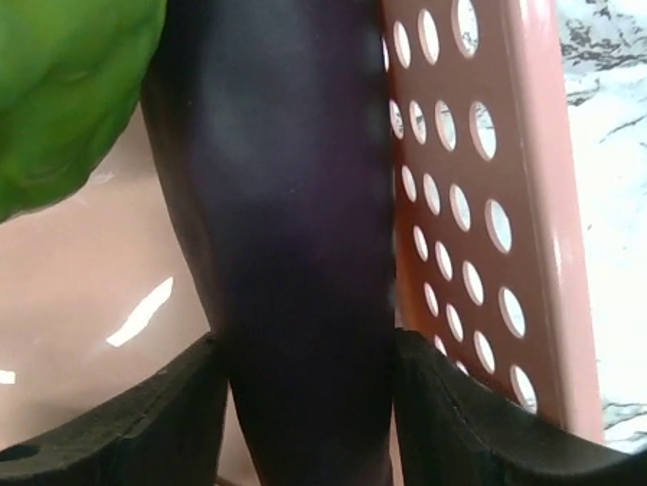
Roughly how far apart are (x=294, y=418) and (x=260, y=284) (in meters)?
0.032

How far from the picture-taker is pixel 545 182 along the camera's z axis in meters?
0.069

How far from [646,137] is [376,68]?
3.95 inches

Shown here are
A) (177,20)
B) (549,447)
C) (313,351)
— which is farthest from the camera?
(313,351)

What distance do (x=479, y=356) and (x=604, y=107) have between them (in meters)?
0.093

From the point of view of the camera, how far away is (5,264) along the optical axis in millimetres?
148

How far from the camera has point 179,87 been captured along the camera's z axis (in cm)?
9.9

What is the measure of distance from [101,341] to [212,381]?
50 mm

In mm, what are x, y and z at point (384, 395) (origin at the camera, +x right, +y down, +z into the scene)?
(14, 35, 127)

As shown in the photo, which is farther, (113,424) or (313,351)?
(313,351)

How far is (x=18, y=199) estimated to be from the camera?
7.6 cm

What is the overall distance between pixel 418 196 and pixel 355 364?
3.7cm

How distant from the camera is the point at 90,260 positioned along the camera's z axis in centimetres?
15.0

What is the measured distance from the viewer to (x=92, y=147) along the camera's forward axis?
83 millimetres

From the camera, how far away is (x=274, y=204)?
0.104 metres

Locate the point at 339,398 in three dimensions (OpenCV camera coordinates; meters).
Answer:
(0.003, 0.033, 0.120)

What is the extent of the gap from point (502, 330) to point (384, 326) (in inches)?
1.35

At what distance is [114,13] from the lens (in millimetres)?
68

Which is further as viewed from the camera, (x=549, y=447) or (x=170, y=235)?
(x=170, y=235)

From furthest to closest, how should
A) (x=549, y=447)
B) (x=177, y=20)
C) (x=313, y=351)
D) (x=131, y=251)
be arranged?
(x=131, y=251) → (x=313, y=351) → (x=177, y=20) → (x=549, y=447)

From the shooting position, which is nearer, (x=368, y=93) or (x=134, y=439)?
(x=134, y=439)

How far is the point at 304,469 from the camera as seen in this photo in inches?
4.90

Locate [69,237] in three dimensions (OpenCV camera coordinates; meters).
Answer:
(-0.066, -0.001, 0.148)
